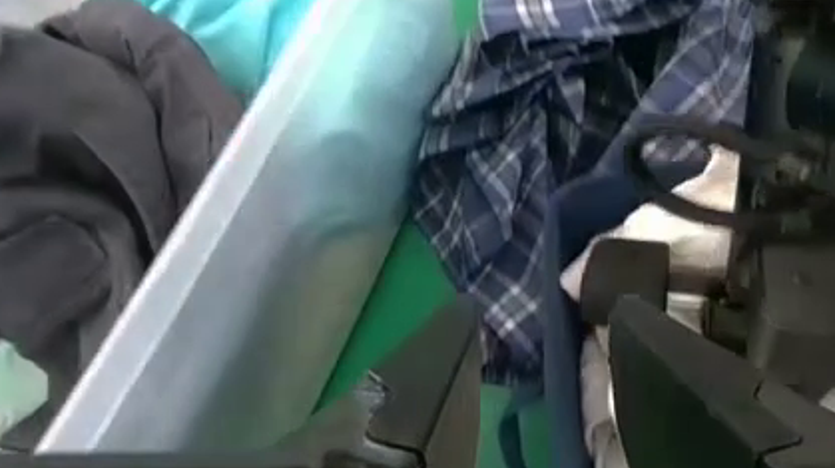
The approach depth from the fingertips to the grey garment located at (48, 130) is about 19 centimetres.
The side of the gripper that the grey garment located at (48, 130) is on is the left.
